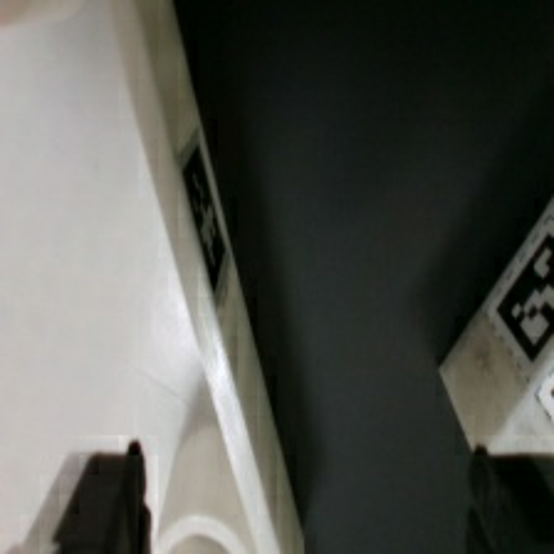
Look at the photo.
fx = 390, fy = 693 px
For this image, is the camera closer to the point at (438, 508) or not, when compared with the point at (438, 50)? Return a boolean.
False

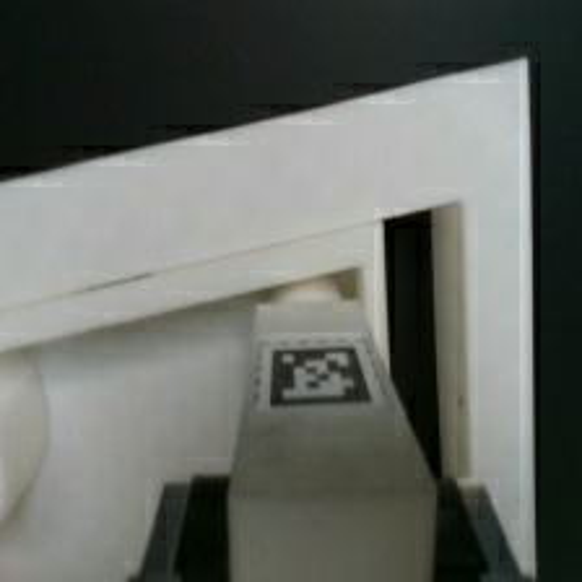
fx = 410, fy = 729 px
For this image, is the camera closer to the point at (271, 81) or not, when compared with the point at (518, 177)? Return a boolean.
False

